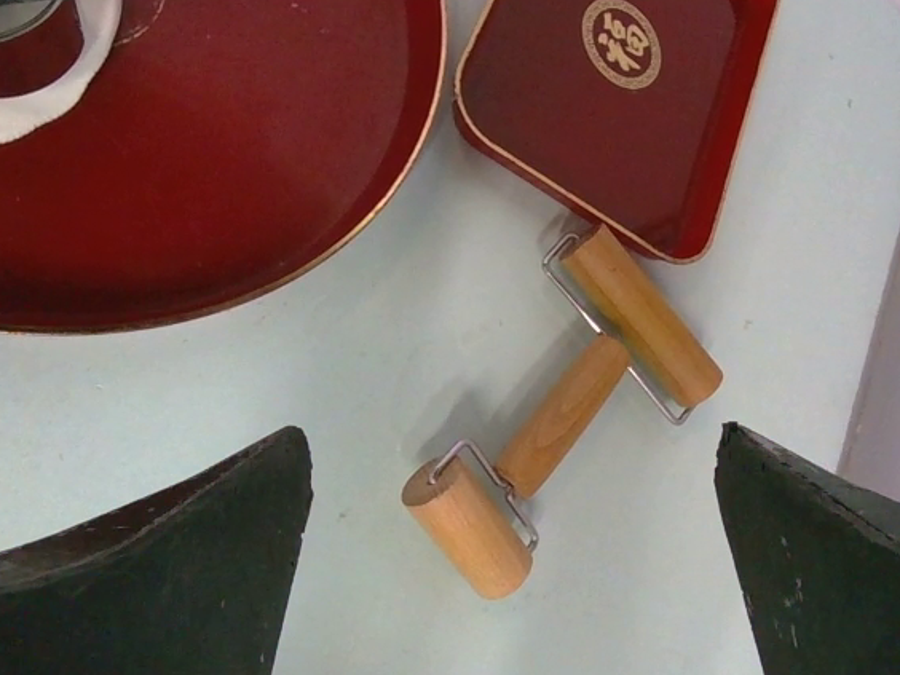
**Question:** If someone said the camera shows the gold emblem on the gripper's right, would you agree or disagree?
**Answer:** agree

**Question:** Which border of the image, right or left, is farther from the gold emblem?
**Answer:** left

